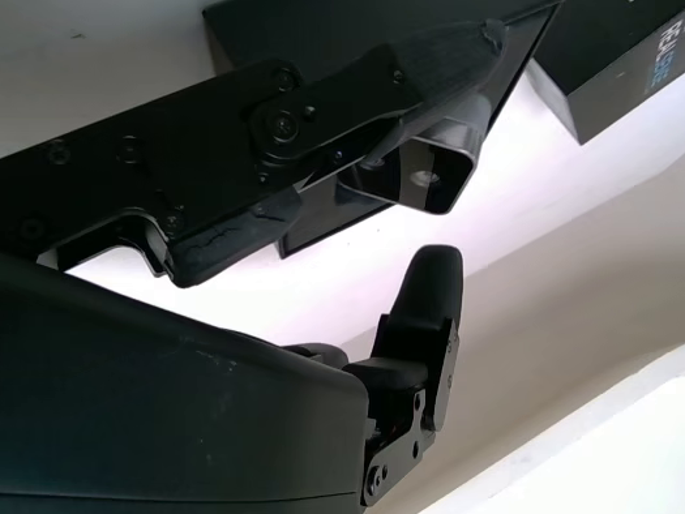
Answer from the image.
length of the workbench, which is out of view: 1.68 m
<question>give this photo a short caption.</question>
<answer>black robot fingers near dark boxes and a pale wall</answer>
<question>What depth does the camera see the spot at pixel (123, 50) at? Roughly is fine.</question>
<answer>Maybe 0.13m.</answer>
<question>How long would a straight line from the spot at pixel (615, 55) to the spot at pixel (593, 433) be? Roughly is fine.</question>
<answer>approx 0.97m</answer>
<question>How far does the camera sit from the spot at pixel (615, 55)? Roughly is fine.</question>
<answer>I'd estimate 0.20m.</answer>
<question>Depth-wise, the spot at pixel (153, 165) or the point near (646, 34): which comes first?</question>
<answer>The spot at pixel (153, 165) is closer to the camera.</answer>
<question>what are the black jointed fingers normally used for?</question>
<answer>gripping and holding objects</answer>
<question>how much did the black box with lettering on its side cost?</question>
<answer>there's no way to tell its price from the photo.</answer>
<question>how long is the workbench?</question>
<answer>the workbench is 1.68 m long.</answer>
